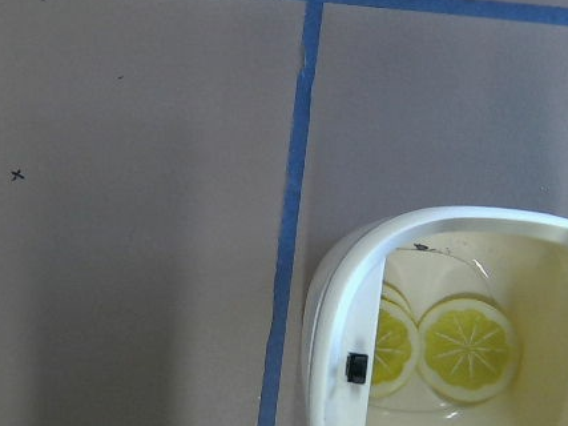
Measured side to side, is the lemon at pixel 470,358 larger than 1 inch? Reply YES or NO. YES
